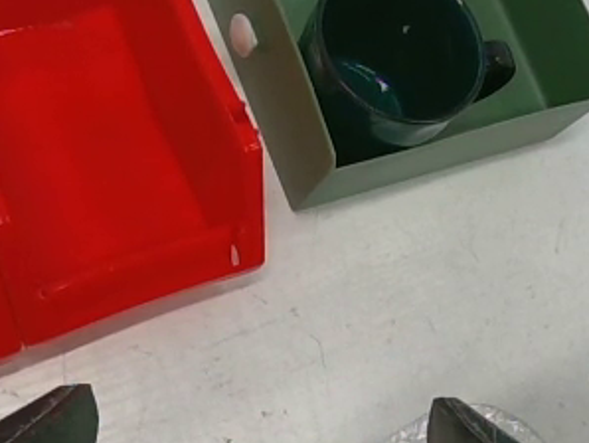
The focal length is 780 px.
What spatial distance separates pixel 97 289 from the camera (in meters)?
0.339

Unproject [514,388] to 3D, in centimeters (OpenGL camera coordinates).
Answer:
(12.4, -9.4, -43.0)

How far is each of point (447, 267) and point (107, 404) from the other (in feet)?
0.668

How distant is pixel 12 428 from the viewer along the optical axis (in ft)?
0.376

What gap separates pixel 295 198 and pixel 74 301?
13.5 cm

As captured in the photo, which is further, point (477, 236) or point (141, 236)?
point (477, 236)

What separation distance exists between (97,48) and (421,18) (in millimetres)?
170

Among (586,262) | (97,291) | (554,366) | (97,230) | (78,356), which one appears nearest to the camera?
(97,291)

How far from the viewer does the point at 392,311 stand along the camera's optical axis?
42.3 centimetres

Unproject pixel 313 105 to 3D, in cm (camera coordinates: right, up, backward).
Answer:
(0.9, 5.3, -37.3)

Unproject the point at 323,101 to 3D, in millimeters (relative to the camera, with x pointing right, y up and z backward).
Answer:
(13, 55, -376)

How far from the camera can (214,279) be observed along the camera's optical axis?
14.78 inches

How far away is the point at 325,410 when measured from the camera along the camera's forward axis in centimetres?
39.1

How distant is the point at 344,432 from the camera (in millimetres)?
390

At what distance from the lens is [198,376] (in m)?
0.378

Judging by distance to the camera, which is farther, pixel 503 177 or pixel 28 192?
pixel 503 177

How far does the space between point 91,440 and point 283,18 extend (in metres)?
0.272

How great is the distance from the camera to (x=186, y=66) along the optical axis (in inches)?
14.39

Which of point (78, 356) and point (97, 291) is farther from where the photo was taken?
point (78, 356)

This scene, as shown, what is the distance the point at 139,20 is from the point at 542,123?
22.8 centimetres

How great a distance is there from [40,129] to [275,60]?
4.84 inches

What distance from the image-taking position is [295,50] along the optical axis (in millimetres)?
378

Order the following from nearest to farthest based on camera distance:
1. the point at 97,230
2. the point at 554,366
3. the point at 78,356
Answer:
the point at 78,356
the point at 97,230
the point at 554,366
